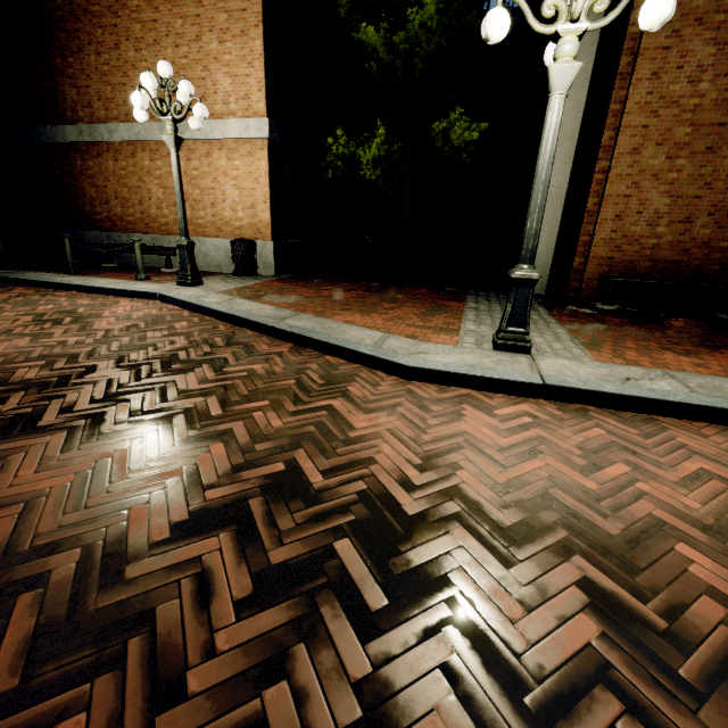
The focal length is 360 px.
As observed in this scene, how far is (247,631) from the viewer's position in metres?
1.25

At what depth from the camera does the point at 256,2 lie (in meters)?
7.66

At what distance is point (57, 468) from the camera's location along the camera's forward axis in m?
2.03

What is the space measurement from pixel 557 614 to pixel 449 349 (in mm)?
2840

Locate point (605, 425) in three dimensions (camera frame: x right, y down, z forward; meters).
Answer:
(1.85, 0.47, 2.78)

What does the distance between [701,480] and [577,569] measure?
129 cm

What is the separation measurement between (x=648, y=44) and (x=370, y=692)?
31.7 ft

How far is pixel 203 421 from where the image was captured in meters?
2.58

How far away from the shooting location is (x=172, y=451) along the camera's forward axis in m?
2.23

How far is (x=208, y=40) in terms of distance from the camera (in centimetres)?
816

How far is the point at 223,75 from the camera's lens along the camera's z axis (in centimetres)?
830

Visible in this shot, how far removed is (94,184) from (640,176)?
13249 millimetres

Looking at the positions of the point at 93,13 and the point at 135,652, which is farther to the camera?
the point at 93,13

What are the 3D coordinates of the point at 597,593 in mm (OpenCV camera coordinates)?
(934, 916, 1454)

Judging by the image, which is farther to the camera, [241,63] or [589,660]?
[241,63]

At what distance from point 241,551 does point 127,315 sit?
506cm

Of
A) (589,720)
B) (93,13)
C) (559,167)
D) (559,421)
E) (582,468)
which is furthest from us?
(93,13)

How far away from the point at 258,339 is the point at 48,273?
22.6 feet

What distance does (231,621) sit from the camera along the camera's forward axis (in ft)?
4.21

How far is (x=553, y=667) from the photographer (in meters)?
1.19

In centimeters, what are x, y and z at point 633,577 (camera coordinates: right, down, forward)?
(113, 90, 153)

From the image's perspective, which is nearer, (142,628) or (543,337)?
(142,628)

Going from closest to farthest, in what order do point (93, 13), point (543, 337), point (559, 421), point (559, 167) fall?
point (559, 421), point (543, 337), point (559, 167), point (93, 13)
